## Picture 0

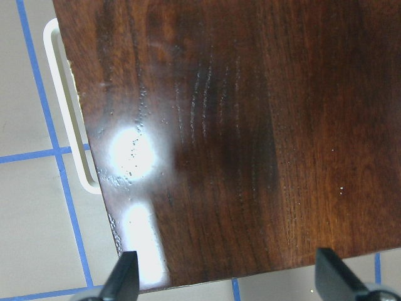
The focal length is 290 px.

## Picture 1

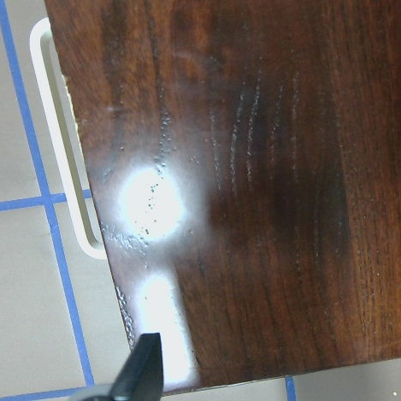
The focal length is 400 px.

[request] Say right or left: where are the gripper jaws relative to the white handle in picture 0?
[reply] Right.
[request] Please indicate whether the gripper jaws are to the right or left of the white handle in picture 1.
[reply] Right.
